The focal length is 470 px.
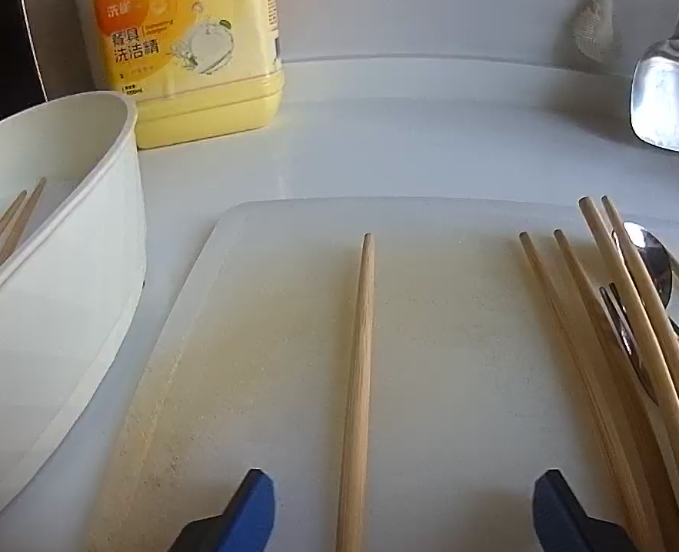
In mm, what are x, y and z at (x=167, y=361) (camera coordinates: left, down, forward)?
(65, 29, 166)

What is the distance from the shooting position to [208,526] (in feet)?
0.271

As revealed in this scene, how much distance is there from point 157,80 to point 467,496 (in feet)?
1.123

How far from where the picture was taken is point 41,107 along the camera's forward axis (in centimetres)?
25.8

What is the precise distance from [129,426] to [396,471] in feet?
0.301

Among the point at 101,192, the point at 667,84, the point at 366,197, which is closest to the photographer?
the point at 101,192

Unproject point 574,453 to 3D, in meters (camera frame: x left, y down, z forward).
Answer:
(-0.069, 0.051, 0.120)

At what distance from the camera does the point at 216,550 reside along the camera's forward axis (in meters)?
0.075

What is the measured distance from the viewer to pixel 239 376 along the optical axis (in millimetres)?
157

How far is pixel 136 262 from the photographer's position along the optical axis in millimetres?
193

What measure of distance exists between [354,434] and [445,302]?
0.066 meters

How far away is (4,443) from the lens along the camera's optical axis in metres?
0.116

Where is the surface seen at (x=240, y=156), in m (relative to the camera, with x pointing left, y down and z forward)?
(0.071, -0.085, 0.323)

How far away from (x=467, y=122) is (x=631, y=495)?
0.303m

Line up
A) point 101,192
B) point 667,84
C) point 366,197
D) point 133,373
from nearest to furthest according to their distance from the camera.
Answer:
point 101,192, point 133,373, point 366,197, point 667,84

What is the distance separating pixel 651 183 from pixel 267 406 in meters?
0.288

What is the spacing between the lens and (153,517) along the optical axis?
0.118 m

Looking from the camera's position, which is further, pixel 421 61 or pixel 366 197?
pixel 421 61

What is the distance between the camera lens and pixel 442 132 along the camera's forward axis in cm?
33.0

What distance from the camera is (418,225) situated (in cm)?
21.6

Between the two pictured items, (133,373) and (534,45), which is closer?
(133,373)

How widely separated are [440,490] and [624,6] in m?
0.428

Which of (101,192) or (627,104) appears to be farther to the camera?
(627,104)
